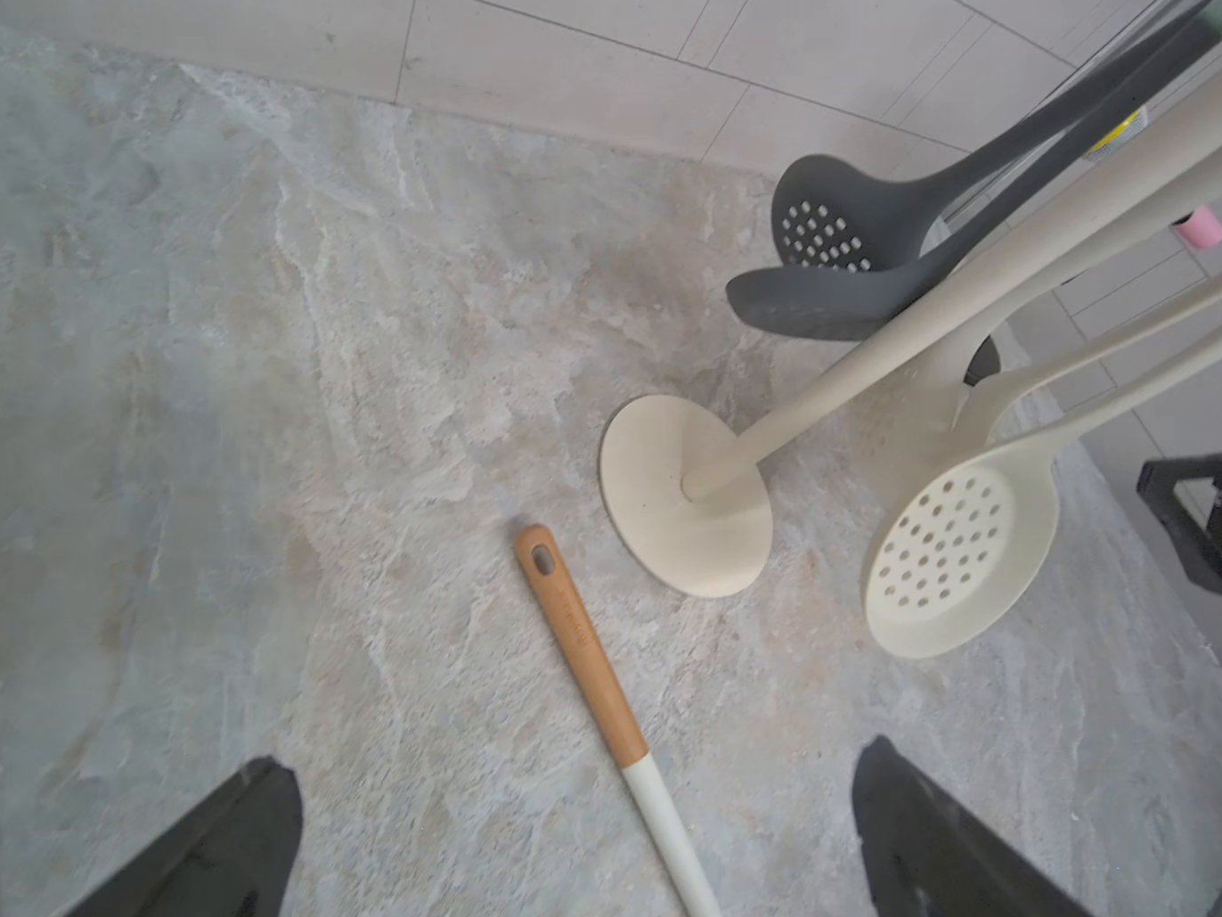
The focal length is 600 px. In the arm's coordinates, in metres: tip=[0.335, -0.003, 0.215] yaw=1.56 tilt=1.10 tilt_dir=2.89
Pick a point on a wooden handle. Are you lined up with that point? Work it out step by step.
Wooden handle: pixel (536, 546)
Where the gripper would land if it went straight down: (373, 824)
Error right in the image ~ 0.060 m
Error up in the image ~ 0.120 m
Image right, in the arm's axes = (cos(yaw), sin(yaw)) = (cos(1.56), sin(1.56)) = (0.011, 1.000)
Image up, in the arm's axes = (-sin(yaw), cos(yaw)) = (-1.000, 0.011)
Move = error right * image right + error up * image up = 0.060 * (0.011, 1.000) + 0.120 * (-1.000, 0.011) = (-0.119, 0.061) m
Target = tip + move = (0.335, -0.003) + (-0.119, 0.061) = (0.216, 0.058) m
Length of the move = sqrt((-0.119)**2 + 0.061**2) = 0.134 m
Lined up (within 0.02 m)? 0.134 >= 0.02, so no
